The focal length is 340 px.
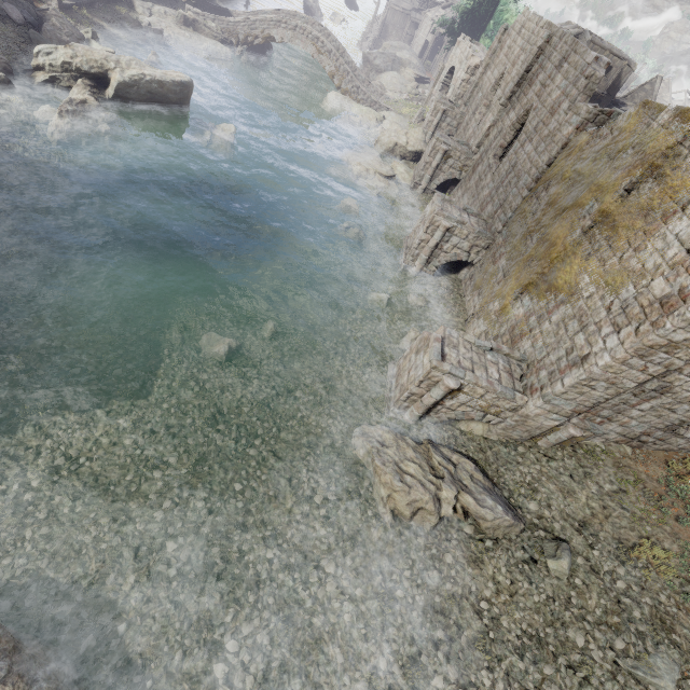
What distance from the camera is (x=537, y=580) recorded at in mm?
9156

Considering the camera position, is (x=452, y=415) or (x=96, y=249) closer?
(x=452, y=415)

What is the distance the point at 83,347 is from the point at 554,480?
613 inches

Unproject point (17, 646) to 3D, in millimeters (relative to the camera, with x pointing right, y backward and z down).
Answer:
(-5650, -5957, 5203)

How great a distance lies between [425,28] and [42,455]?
8500 centimetres

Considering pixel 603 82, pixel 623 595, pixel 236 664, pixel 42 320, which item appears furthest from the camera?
pixel 603 82

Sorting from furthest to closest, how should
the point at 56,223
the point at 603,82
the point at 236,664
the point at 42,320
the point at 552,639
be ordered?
the point at 603,82, the point at 56,223, the point at 42,320, the point at 552,639, the point at 236,664

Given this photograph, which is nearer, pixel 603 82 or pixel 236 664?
pixel 236 664

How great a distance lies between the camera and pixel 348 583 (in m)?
8.55

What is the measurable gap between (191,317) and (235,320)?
1.61 meters

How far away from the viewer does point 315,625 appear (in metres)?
7.89

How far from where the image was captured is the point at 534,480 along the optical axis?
36.3 feet

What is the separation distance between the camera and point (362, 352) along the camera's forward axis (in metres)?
14.2

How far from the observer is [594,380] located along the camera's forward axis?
918 cm

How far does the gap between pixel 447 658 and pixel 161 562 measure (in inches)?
274

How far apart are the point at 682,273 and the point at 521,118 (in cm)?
1568

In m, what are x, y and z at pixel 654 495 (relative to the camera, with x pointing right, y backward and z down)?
(9.62, -10.71, 4.67)

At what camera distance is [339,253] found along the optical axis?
61.5 ft

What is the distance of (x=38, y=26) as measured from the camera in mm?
19891

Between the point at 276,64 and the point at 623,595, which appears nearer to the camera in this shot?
the point at 623,595

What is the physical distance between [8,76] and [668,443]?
3120 cm

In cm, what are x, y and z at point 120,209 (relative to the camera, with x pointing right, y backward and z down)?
(-1034, -1588, -623)

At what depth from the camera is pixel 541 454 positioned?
11711 millimetres
